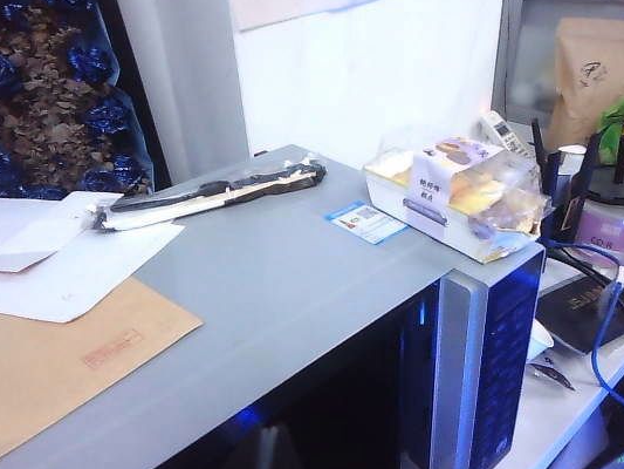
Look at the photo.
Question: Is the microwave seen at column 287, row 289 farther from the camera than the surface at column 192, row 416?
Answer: Yes.

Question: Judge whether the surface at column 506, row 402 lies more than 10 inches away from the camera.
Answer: Yes.

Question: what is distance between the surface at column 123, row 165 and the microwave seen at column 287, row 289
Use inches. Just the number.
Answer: 14.5

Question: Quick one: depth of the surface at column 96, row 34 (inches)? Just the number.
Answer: 24.6

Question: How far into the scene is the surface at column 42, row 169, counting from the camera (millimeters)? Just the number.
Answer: 607

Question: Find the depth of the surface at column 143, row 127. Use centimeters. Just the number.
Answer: 65.6

